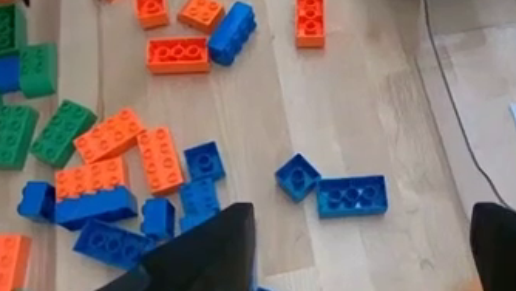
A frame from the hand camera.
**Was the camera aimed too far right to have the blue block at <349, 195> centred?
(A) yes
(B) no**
(B) no

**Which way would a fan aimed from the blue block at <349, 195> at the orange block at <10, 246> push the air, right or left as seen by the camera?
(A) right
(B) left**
(B) left

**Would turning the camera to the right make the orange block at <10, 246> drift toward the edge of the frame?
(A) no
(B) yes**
(B) yes

